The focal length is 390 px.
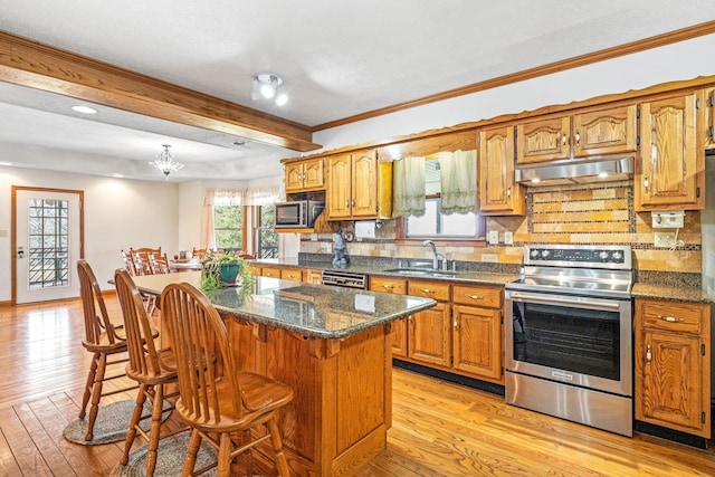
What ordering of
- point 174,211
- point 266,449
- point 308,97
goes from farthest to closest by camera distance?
point 174,211
point 308,97
point 266,449

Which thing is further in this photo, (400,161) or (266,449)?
(400,161)

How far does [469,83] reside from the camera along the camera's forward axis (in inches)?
136

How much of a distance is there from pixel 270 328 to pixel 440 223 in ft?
7.87

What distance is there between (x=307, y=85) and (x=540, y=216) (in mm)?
2312

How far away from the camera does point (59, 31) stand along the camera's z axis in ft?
8.24

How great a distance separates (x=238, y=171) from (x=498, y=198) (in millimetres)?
5048

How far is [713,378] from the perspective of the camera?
2.58m

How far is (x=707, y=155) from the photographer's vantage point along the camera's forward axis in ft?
8.23

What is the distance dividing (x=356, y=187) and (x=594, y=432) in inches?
114

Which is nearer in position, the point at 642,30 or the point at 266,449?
the point at 266,449

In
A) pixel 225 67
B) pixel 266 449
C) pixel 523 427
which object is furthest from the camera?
pixel 225 67

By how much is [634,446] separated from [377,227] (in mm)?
2874

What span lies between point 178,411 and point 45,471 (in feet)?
3.65

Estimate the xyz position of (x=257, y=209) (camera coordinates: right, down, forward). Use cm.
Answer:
(-197, -57, 764)

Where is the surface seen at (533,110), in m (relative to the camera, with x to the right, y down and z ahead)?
(1.41, -1.03, 3.10)

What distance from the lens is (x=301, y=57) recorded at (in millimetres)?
2918

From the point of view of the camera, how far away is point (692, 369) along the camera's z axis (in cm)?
224

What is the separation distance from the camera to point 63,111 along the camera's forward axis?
340 centimetres

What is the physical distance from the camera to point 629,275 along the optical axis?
9.25 ft

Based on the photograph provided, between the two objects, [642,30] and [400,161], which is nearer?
[642,30]

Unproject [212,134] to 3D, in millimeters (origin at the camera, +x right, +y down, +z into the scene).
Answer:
(-1549, -1113, 4145)

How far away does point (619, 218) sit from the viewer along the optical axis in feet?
9.56
